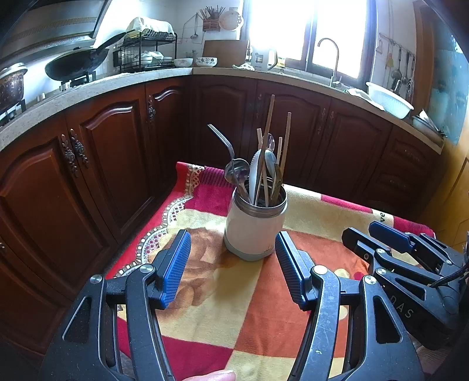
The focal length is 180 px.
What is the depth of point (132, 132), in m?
0.675
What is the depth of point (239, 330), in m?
0.218
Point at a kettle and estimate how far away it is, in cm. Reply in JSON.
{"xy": [259, 61], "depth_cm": 106.1}
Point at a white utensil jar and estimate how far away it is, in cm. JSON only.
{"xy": [251, 229], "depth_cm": 27.2}
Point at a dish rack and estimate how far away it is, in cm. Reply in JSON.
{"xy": [124, 56], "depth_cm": 80.9}
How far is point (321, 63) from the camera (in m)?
1.071
